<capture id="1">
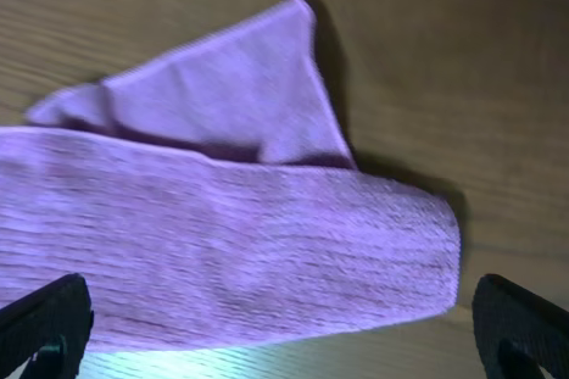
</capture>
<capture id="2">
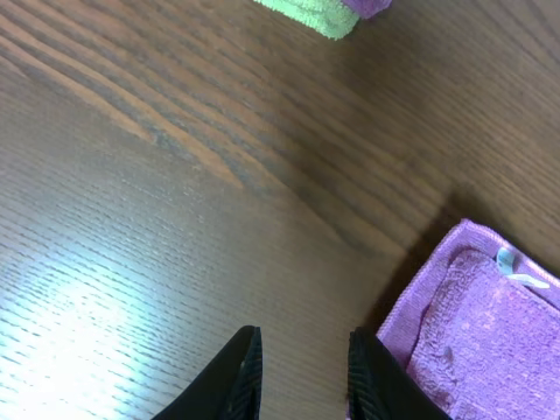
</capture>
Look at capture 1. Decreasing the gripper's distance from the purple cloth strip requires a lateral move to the left.
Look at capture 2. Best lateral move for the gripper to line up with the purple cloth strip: right.
